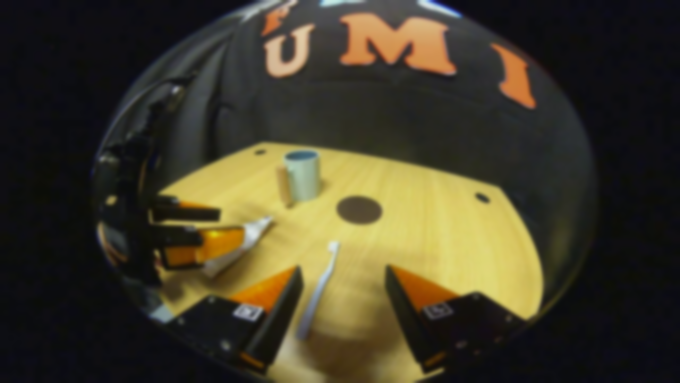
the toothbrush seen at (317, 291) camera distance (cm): 17.2
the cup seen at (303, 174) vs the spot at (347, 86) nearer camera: cup seen at (303, 174)
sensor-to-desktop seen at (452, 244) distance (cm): 23.8
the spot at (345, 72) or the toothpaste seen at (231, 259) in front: toothpaste seen at (231, 259)
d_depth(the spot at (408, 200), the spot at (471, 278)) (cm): 18.4
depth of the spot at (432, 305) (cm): 7.1
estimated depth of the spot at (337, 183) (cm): 41.7
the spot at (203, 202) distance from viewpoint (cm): 32.9
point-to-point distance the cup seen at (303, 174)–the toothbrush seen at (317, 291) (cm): 23.0
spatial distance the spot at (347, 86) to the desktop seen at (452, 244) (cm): 59.4
